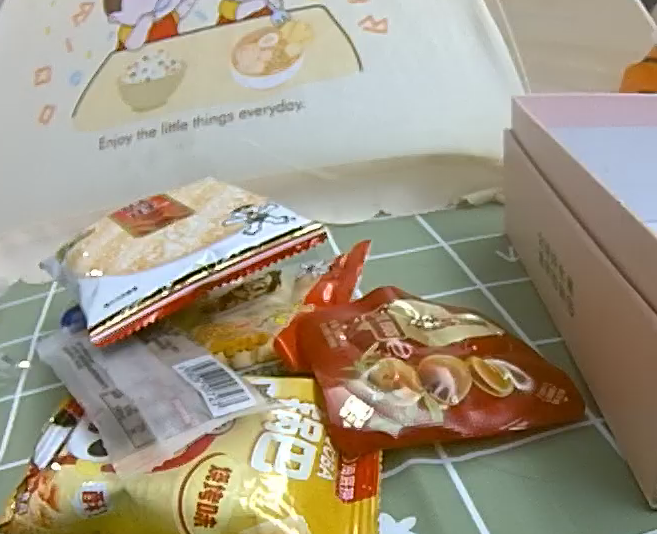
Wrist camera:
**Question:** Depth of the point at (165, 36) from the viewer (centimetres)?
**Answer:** 41.9 cm.

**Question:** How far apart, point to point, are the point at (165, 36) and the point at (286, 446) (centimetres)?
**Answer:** 30.5 cm.

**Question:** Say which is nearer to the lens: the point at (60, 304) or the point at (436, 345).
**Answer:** The point at (436, 345).

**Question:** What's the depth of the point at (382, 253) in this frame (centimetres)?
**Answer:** 34.6 cm.

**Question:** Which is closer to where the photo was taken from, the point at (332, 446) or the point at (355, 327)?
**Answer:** The point at (332, 446).

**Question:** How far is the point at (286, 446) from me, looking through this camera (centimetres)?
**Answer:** 19.0 cm.

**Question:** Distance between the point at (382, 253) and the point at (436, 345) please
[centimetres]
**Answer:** 12.0 cm.

